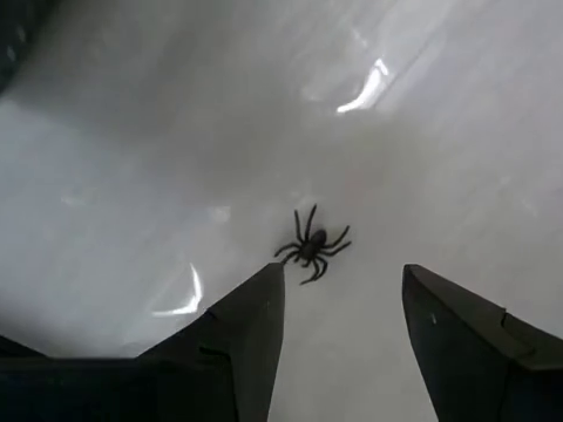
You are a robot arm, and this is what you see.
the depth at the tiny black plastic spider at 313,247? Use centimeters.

16.3cm.

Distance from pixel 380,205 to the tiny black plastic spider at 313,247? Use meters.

0.034m.

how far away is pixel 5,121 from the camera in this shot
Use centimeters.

14.0cm.

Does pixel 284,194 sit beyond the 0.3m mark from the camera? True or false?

False.

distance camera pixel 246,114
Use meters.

0.144m.

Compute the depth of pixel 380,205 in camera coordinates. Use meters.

0.159m.

